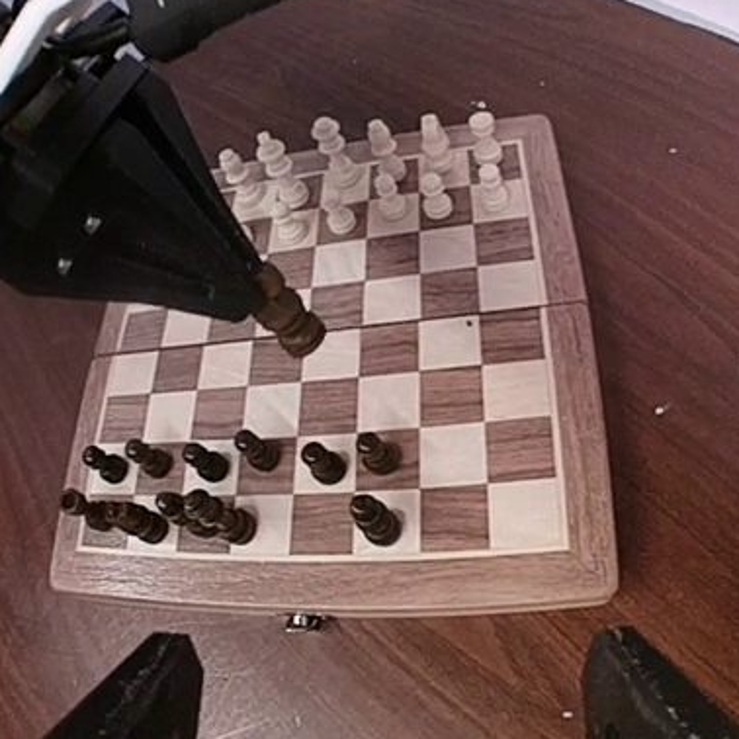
How far left or right should I steer the arm to line up with the dark brown chessman @ (151,458)?
4.7 inches left.
For this image, determine the depth of the dark pawn @ (378,521).
10.2 inches.
Relative to my gripper, is the board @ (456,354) on the left or the right?
Right.
Quick check: fingertips to the dark brown chessman @ (151,458), along the approach axis, how far?
7.9 inches.
